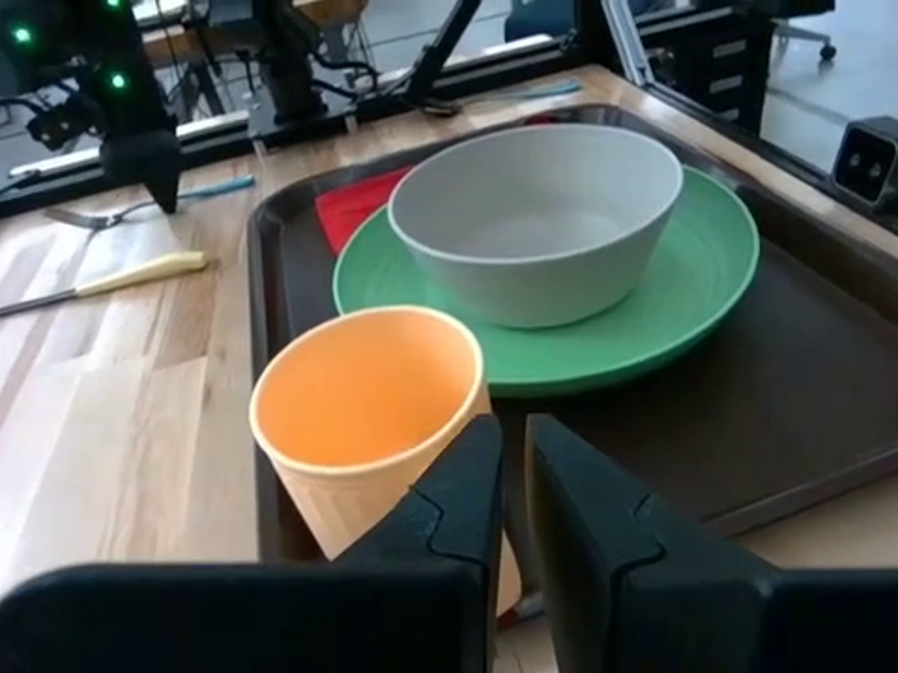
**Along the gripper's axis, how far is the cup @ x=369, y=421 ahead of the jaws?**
14.5 centimeters

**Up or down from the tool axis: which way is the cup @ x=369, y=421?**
down

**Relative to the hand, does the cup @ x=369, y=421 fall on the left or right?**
left

